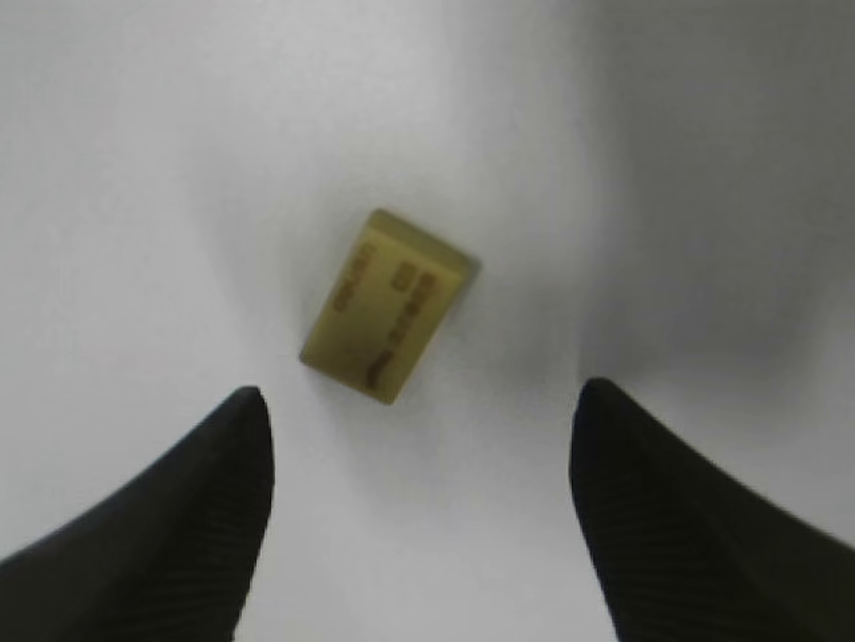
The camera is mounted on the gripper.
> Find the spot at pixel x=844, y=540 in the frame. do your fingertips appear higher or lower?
Higher.
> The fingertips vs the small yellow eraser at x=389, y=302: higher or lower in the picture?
Lower.
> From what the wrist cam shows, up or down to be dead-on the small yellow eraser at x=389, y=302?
Up.
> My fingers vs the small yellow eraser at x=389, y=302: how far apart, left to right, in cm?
Left 0.6cm.
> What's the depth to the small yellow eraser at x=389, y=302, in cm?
11.8cm.
